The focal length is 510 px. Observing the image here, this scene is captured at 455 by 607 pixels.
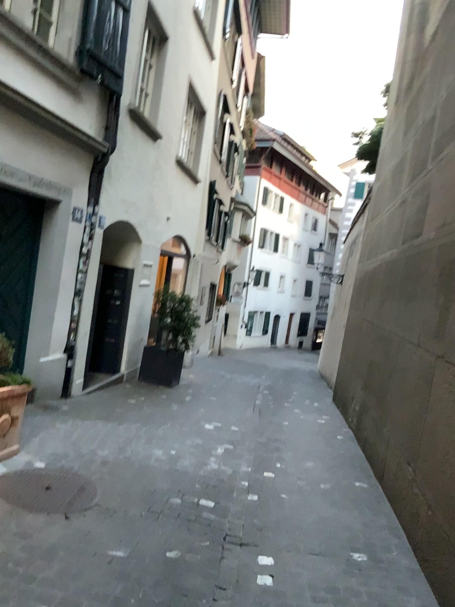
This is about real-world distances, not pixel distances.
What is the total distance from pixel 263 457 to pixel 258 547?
6.14ft

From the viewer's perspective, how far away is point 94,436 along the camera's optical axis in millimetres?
4715

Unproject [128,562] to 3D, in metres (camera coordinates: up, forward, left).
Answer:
(-1.39, 2.67, 0.52)

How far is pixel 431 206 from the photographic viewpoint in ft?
15.0

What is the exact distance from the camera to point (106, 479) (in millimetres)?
3766

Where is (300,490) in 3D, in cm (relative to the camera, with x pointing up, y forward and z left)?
(-160, 419, -61)

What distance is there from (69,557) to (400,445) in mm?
2649

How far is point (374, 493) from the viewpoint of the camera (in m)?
4.34

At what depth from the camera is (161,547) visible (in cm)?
289

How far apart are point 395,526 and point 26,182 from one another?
4.27m

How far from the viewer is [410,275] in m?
4.91

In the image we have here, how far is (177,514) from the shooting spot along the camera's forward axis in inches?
133

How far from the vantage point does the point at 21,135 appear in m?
4.66

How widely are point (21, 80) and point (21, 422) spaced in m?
3.04

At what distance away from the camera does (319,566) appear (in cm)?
296

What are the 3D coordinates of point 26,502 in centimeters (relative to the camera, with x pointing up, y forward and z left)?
(-127, 314, 124)
